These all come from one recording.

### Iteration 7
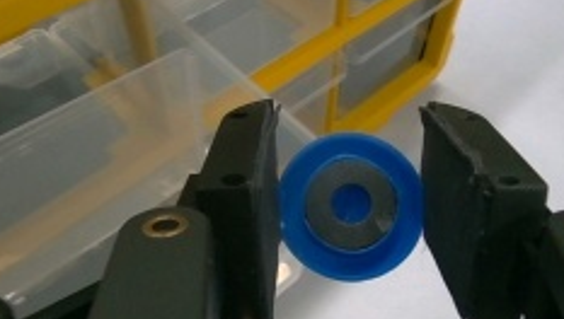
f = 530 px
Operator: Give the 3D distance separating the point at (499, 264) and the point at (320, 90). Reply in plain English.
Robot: The point at (499, 264) and the point at (320, 90) sit about 24.1 centimeters from each other.
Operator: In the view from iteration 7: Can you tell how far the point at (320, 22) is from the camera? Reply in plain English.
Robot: The camera depth at the point at (320, 22) is 29.7 centimeters.
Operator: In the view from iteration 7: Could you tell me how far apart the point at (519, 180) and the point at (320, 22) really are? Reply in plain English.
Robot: A straight line from the point at (519, 180) to the point at (320, 22) would be 23.0 centimeters long.

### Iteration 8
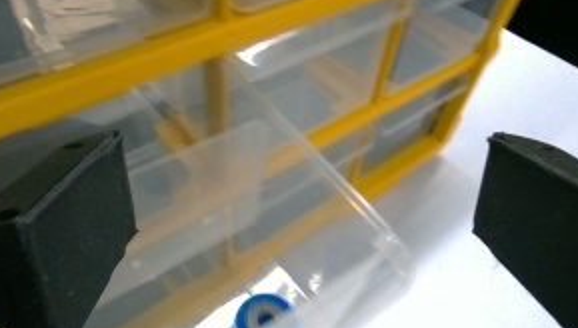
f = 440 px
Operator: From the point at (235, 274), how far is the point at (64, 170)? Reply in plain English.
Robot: The vector from the point at (235, 274) to the point at (64, 170) has a length of 24.2 centimeters.
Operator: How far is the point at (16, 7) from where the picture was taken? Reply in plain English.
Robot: Looking through the camera, the point at (16, 7) is about 12.6 centimeters away.
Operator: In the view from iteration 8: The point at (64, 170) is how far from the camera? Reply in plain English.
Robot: Measured from the camera, the point at (64, 170) is 8.0 centimeters away.
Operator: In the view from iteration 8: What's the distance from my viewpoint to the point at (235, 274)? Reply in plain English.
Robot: From the lens, the point at (235, 274) is about 30.9 centimeters away.

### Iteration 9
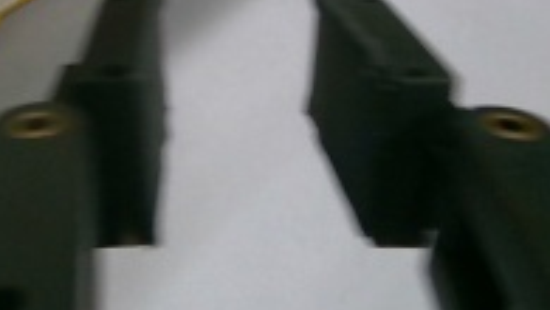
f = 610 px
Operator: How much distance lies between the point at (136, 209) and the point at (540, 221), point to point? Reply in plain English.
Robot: Going straight from the point at (136, 209) to the point at (540, 221) covers 5.6 centimeters.
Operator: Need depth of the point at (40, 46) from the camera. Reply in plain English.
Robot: The depth of the point at (40, 46) is 29.3 centimeters.
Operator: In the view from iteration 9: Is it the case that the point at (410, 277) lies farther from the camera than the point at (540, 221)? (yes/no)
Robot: Yes.
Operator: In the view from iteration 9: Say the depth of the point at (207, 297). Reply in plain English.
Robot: Seen from the camera, the point at (207, 297) lies at a depth of 24.8 centimeters.
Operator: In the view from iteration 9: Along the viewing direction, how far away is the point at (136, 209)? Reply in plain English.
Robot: The depth of the point at (136, 209) is 9.6 centimeters.
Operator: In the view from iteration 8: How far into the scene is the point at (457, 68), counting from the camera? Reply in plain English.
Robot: The point at (457, 68) has a depth from the camera of 34.4 centimeters.
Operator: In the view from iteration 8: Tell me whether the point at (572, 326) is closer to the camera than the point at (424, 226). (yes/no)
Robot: Yes.
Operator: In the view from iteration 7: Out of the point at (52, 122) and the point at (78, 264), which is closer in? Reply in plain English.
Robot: The nearer to the camera, of the point at (52, 122) and the point at (78, 264), is the point at (52, 122).
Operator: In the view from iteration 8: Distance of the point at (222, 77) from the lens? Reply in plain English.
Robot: The camera sees the point at (222, 77) at a depth of 18.8 centimeters.
